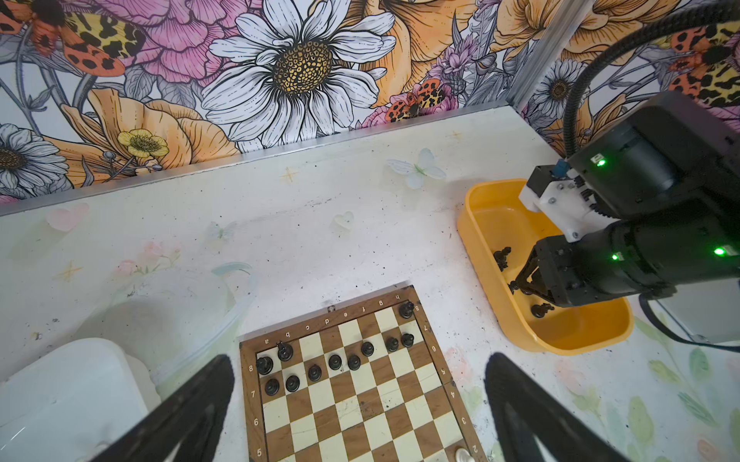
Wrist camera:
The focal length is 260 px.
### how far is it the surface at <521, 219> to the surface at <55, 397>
approx. 676 mm

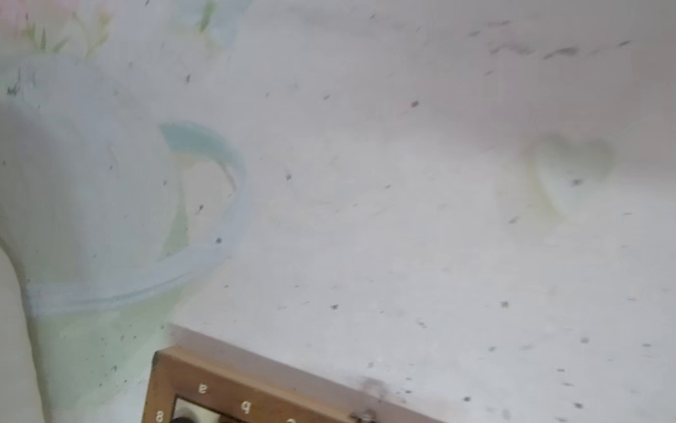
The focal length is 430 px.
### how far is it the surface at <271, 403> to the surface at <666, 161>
approx. 210 mm

